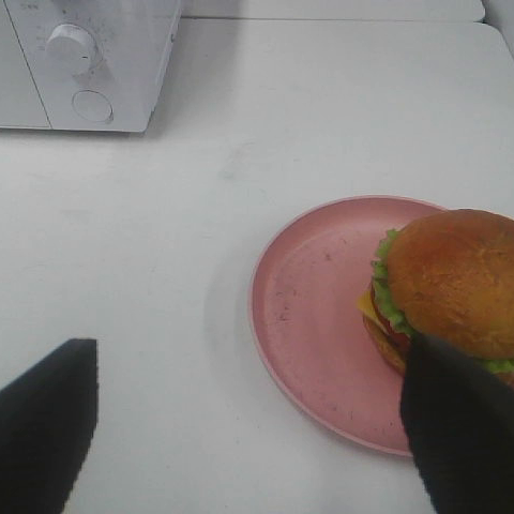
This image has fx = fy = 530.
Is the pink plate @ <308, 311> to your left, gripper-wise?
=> No.
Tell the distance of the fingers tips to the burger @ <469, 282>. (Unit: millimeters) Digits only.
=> 222
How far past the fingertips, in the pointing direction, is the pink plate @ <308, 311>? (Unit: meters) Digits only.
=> 0.256
